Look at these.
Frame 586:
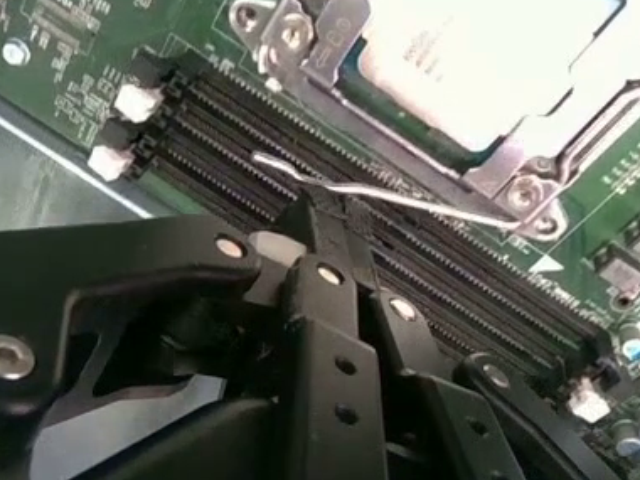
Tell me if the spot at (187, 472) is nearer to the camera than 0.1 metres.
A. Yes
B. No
A
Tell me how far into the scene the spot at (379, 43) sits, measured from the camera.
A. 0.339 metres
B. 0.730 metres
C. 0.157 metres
C
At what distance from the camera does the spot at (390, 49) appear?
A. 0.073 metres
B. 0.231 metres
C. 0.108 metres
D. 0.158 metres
D
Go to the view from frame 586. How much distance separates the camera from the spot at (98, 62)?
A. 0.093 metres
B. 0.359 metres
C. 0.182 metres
C
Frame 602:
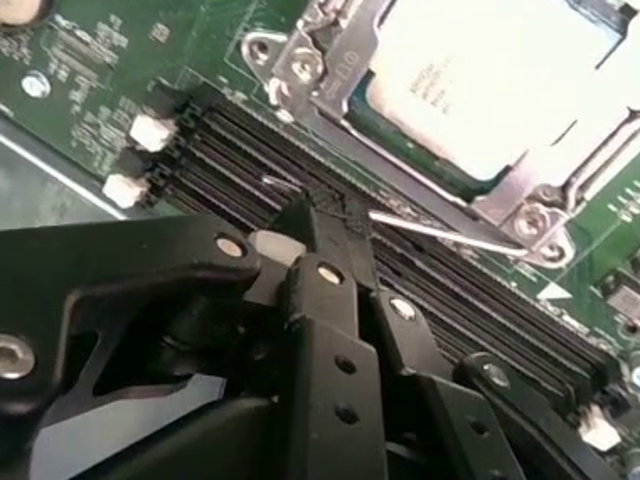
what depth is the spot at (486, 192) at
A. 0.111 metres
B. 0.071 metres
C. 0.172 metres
C
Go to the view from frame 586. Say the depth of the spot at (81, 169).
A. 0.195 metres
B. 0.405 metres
A
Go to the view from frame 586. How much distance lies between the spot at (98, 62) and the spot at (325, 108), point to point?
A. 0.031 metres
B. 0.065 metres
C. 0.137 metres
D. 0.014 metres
B
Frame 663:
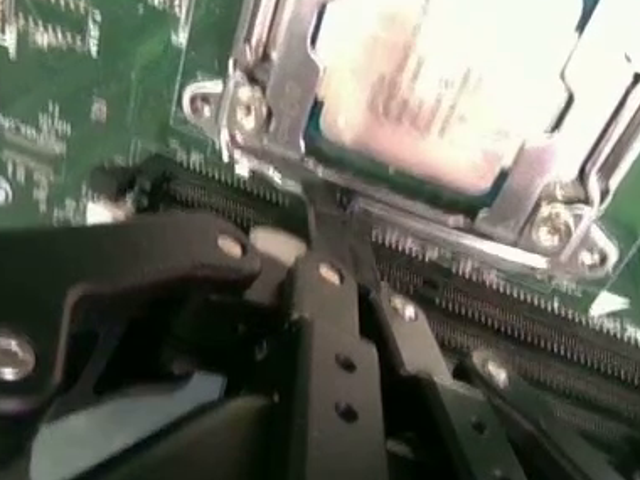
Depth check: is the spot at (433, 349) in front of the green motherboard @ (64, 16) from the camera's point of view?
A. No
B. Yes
B
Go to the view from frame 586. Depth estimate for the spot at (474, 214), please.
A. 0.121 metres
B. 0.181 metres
B
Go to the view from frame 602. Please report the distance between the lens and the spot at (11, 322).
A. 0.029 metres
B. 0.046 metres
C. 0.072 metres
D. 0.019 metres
C
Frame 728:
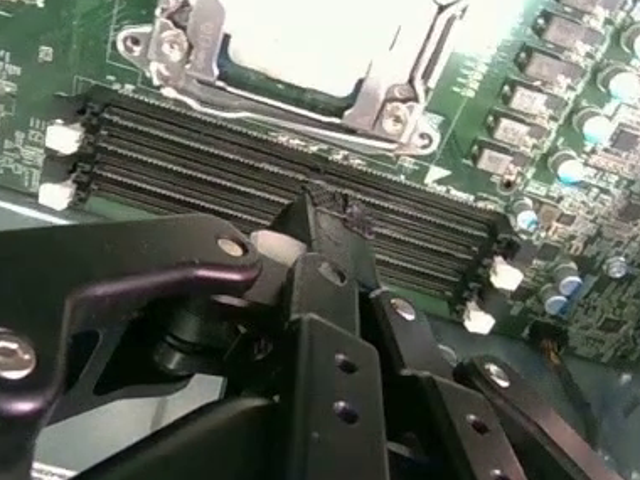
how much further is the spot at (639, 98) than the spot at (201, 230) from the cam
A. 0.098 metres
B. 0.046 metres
A
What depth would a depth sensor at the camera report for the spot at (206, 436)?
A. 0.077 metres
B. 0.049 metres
A
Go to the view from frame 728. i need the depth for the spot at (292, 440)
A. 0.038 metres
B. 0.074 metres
B
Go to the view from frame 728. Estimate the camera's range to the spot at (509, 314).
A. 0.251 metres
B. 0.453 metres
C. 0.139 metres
A
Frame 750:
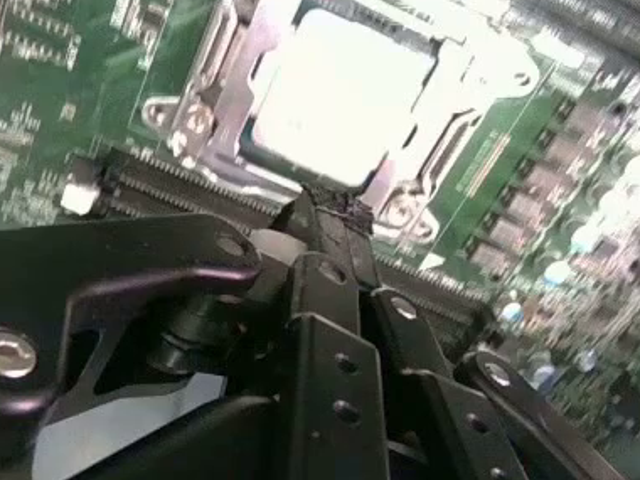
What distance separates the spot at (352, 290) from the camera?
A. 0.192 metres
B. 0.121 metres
B
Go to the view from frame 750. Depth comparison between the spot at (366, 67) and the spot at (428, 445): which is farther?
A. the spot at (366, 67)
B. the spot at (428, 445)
A
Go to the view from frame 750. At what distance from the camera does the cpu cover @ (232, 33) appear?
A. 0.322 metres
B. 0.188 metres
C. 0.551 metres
B
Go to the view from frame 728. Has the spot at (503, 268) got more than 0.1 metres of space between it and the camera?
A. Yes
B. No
A
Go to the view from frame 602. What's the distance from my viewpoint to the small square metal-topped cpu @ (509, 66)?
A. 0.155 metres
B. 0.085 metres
A
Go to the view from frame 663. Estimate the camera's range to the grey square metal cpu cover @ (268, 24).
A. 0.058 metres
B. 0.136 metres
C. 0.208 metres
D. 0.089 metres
B
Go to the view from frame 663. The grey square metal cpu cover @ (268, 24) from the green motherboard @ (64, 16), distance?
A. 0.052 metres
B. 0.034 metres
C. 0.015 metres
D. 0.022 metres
A
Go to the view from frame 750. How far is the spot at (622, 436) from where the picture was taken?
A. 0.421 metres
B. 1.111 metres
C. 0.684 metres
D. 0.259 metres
D
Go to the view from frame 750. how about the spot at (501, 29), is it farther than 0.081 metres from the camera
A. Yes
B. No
A
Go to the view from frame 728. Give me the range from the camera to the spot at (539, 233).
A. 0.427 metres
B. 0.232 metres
B
